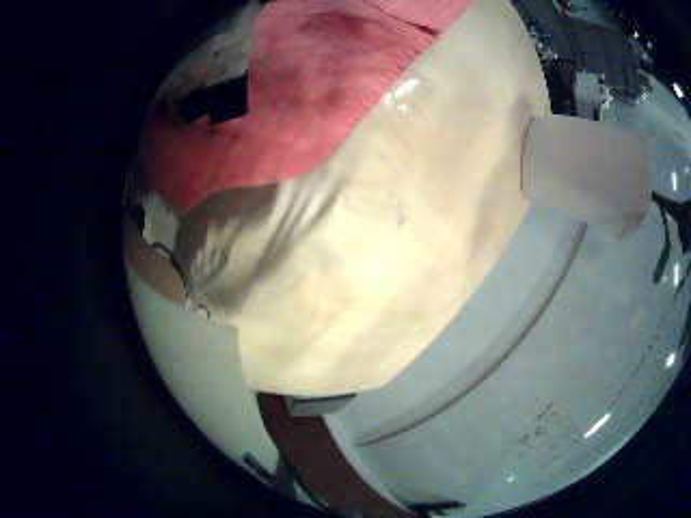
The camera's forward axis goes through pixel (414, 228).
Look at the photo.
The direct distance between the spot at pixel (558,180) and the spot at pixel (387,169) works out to 24.1 cm.
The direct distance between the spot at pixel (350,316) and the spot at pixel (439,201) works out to 15.0 cm.
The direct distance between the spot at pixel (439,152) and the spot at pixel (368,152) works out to 6.4 cm.
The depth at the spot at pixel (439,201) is 15.7 cm.
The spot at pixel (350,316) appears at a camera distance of 15.1 cm.
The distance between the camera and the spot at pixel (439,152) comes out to 13.4 cm.
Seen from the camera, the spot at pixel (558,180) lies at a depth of 18.1 cm.
